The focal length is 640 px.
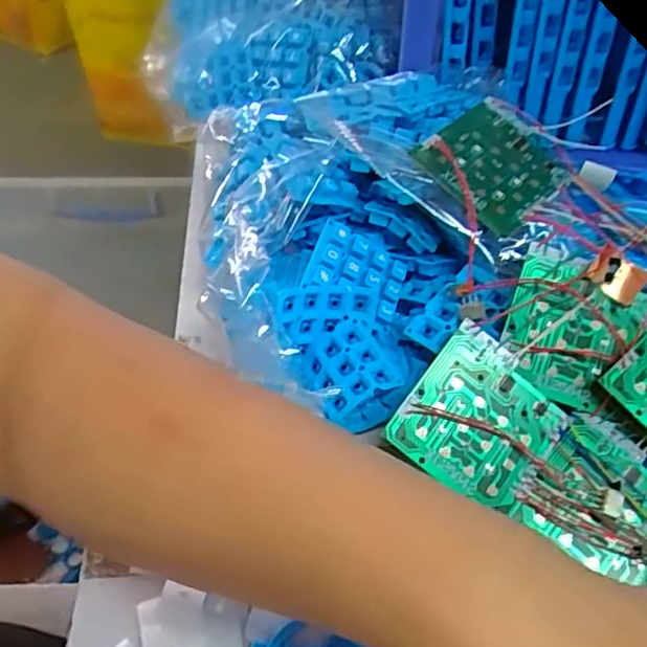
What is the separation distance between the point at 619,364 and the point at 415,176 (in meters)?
0.146

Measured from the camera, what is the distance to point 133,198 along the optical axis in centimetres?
100.1

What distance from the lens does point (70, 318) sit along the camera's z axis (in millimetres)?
230

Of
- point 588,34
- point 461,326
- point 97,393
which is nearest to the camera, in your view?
point 97,393

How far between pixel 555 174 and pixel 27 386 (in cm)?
29.0

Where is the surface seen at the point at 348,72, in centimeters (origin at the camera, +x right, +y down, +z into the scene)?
(1.9, -18.9, 48.2)

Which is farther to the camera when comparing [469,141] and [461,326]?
[469,141]

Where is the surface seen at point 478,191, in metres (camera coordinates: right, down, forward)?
(0.085, -0.072, 0.349)

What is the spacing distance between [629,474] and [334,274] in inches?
7.17

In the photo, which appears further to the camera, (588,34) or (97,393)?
(588,34)

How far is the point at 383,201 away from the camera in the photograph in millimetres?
397

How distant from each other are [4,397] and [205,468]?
0.081m

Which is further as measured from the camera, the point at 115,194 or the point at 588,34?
the point at 115,194

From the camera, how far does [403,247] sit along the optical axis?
385 mm

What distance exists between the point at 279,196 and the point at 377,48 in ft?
0.633

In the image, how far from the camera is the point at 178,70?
0.516 metres

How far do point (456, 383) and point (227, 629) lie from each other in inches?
6.11

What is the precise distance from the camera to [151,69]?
520 millimetres

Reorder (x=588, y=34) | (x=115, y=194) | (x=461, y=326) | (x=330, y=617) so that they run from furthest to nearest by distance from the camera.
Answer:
(x=115, y=194) > (x=588, y=34) > (x=461, y=326) > (x=330, y=617)

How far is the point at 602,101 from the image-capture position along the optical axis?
48.3cm

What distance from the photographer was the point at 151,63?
512 millimetres

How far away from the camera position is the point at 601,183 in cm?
36.8

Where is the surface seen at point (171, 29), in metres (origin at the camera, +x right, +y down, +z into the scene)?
(-0.142, -0.274, 0.595)
